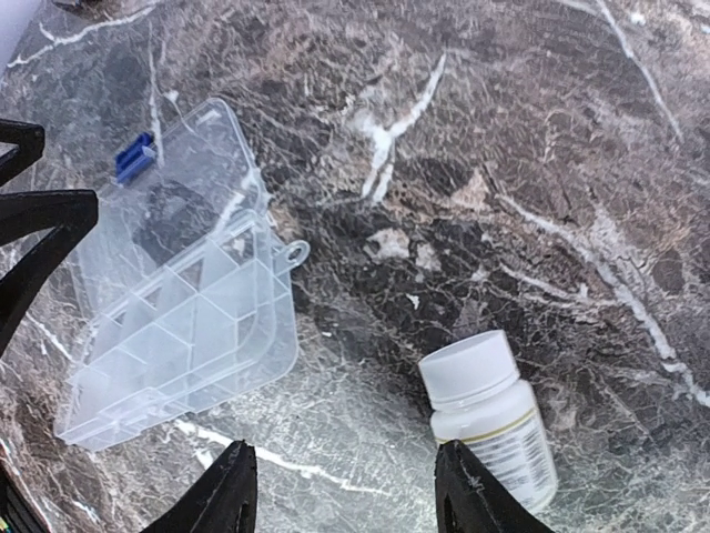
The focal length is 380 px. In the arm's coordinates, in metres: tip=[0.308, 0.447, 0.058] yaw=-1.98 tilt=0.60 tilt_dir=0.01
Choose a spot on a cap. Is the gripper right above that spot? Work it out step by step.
Cap: at (469, 371)
Spot straight below the gripper: (377, 416)
Error right in the image ≈ 0.033 m
Error up in the image ≈ 0.023 m
Image right, in the arm's axes = (cos(yaw), sin(yaw)) = (cos(-1.98), sin(-1.98)) = (-0.398, -0.917)
Image up, in the arm's axes = (-sin(yaw), cos(yaw)) = (0.917, -0.398)
Move = error right · image right + error up · image up = 0.033 · (-0.398, -0.917) + 0.023 · (0.917, -0.398) = (0.008, -0.039) m
Goal = tip + move = (0.308, 0.447) + (0.008, -0.039) = (0.316, 0.408) m
Distance to move = √(0.008² + (-0.039)²) = 0.040 m
Lined up (within 0.02 m)? 0.040 ≥ 0.02, so no
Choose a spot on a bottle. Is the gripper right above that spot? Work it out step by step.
Bottle: at (484, 405)
Spot straight below the gripper: (377, 416)
Error right in the image ≈ 0.038 m
Error up in the image ≈ 0.013 m
Image right, in the arm's axes = (cos(yaw), sin(yaw)) = (cos(-1.98), sin(-1.98)) = (-0.398, -0.917)
Image up, in the arm's axes = (-sin(yaw), cos(yaw)) = (0.917, -0.398)
Move = error right · image right + error up · image up = 0.038 · (-0.398, -0.917) + 0.013 · (0.917, -0.398) = (-0.003, -0.040) m
Goal = tip + move = (0.308, 0.447) + (-0.003, -0.040) = (0.305, 0.407) m
Distance to move = √((-0.003)² + (-0.040)²) = 0.040 m
Lined up (within 0.02 m)? 0.040 ≥ 0.02, so no
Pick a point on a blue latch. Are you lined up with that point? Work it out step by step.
Blue latch: at (137, 158)
Spot straight below the gripper: (377, 416)
Error right in the image ≈ -0.124 m
Error up in the image ≈ 0.117 m
Image right, in the arm's axes = (cos(yaw), sin(yaw)) = (cos(-1.98), sin(-1.98)) = (-0.398, -0.917)
Image up, in the arm's axes = (-sin(yaw), cos(yaw)) = (0.917, -0.398)
Move = error right · image right + error up · image up = -0.124 · (-0.398, -0.917) + 0.117 · (0.917, -0.398) = (0.157, 0.067) m
Goal = tip + move = (0.308, 0.447) + (0.157, 0.067) = (0.465, 0.514) m
Distance to move = √(0.157² + 0.067²) = 0.171 m
Lined up (within 0.02 m)? 0.171 ≥ 0.02, so no
